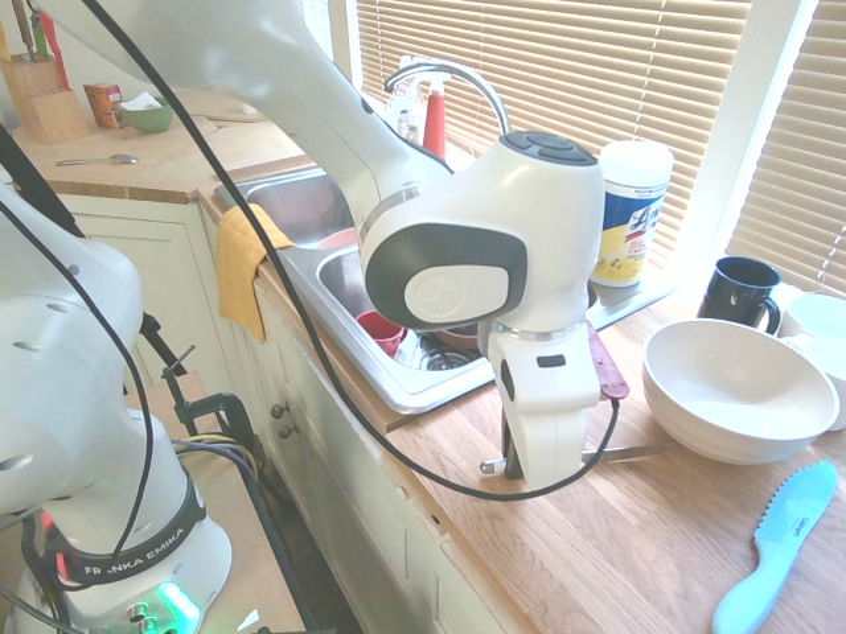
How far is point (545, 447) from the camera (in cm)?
39.0
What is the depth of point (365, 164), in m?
0.415
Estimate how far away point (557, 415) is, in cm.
39.0
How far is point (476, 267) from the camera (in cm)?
33.4
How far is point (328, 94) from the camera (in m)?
0.372
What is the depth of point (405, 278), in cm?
33.5
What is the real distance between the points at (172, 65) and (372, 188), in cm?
17.1
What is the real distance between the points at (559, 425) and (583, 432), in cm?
1.9
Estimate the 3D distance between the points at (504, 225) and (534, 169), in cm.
3.9
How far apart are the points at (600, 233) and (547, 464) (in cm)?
17.6
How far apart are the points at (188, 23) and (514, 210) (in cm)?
20.5
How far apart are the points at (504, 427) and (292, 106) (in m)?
0.356
